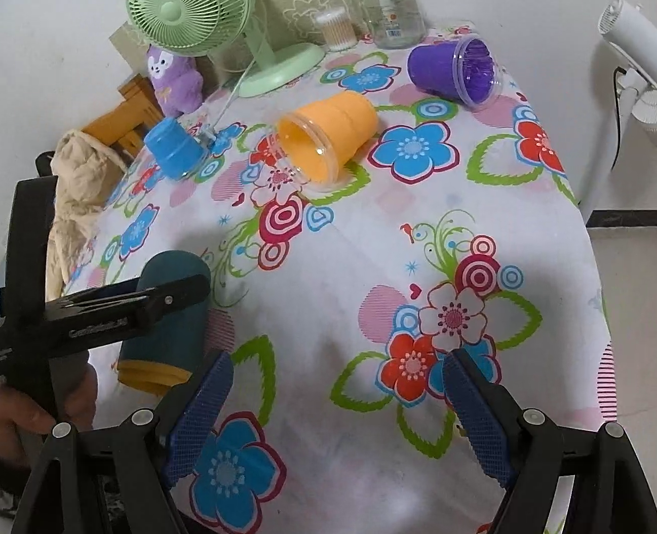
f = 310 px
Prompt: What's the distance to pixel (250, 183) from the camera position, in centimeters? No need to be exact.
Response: 32 cm.

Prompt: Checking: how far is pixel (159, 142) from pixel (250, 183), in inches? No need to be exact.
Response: 6 in.

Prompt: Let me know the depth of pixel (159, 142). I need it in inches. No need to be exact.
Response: 13 in.

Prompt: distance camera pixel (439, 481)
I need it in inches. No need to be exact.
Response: 5 in.

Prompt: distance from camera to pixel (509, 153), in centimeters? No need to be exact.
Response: 21 cm.

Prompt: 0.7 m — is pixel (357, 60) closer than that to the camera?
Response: Yes.

